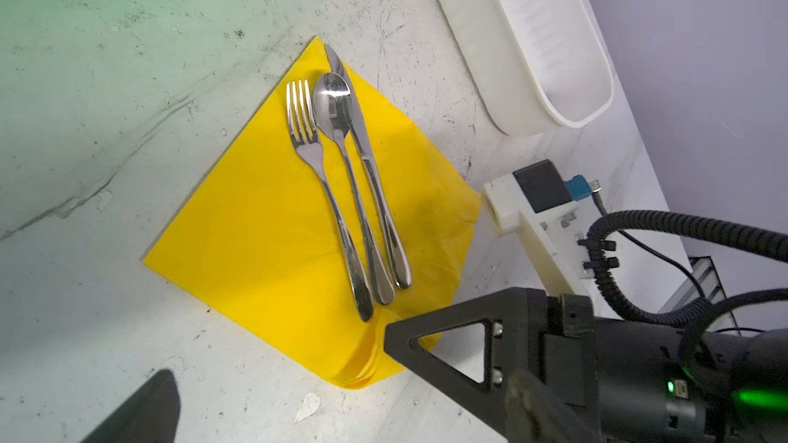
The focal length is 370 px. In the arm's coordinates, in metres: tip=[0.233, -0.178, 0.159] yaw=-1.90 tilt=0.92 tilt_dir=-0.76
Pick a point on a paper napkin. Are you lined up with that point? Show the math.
Paper napkin: pixel (263, 222)
Where the gripper would land, going straight down: (221, 357)
Gap right in the picture ~ 0.017 m
Gap up in the picture ~ 0.074 m
Picture right, in the arm's axes = (cos(yaw), sin(yaw)) = (cos(-1.90), sin(-1.90)) = (-0.323, -0.946)
Picture up, in the arm's axes = (-sin(yaw), cos(yaw)) = (0.946, -0.323)
Move = gap right * picture right + gap up * picture up = 0.017 * (-0.323, -0.946) + 0.074 * (0.946, -0.323) = (0.065, -0.040) m
New position = tip + move = (0.233, -0.178) + (0.065, -0.040) = (0.298, -0.218) m
Length of the move = sqrt(0.065**2 + (-0.040)**2) = 0.076 m
Lined up (within 0.02 m)? 0.076 >= 0.02, so no
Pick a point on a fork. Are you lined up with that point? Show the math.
Fork: pixel (314, 154)
Where the gripper would land, going straight down: (221, 357)
Gap right in the picture ~ 0.050 m
Gap up in the picture ~ 0.126 m
Picture right, in the arm's axes = (cos(yaw), sin(yaw)) = (cos(-1.90), sin(-1.90)) = (-0.323, -0.946)
Picture up, in the arm's axes = (-sin(yaw), cos(yaw)) = (0.946, -0.323)
Move = gap right * picture right + gap up * picture up = 0.050 * (-0.323, -0.946) + 0.126 * (0.946, -0.323) = (0.103, -0.088) m
New position = tip + move = (0.233, -0.178) + (0.103, -0.088) = (0.336, -0.266) m
Length of the move = sqrt(0.103**2 + (-0.088)**2) = 0.135 m
Lined up (within 0.02 m)? 0.135 >= 0.02, so no
